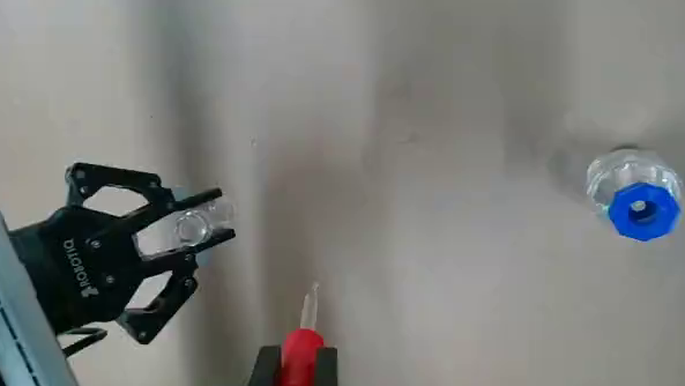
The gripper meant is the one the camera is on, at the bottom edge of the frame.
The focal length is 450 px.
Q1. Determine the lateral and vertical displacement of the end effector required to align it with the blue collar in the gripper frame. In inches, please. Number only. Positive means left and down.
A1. -8.4, -1.6

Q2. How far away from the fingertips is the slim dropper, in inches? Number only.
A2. 0.6

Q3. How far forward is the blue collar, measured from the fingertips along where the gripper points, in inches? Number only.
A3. 5.2

